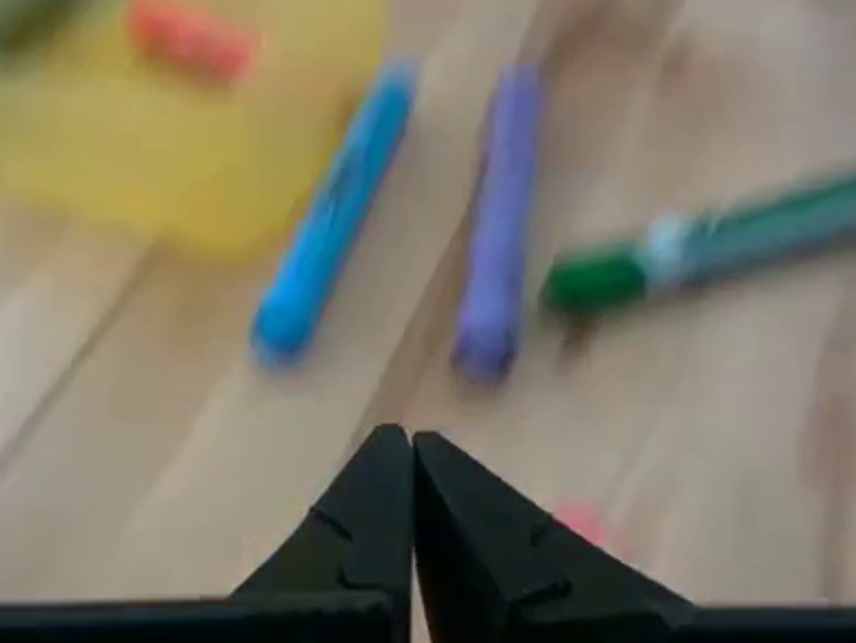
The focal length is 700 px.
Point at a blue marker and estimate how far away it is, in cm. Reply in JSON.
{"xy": [336, 216], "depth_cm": 21.9}
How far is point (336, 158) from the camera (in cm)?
23.1
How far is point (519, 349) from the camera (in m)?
0.20
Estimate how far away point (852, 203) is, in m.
0.20
